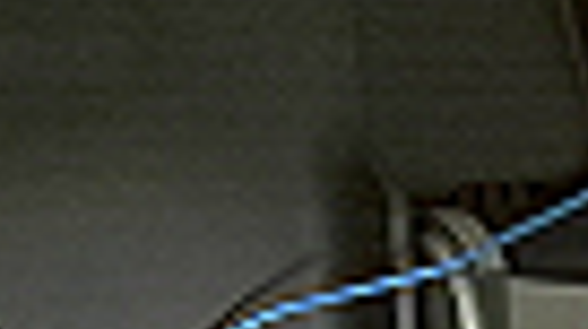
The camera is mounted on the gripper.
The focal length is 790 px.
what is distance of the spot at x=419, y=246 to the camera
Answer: Approximately 0.402 meters
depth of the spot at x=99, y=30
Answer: Approximately 0.437 meters
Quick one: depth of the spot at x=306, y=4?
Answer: Approximately 0.458 meters
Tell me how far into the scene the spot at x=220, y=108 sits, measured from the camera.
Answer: Approximately 0.442 meters
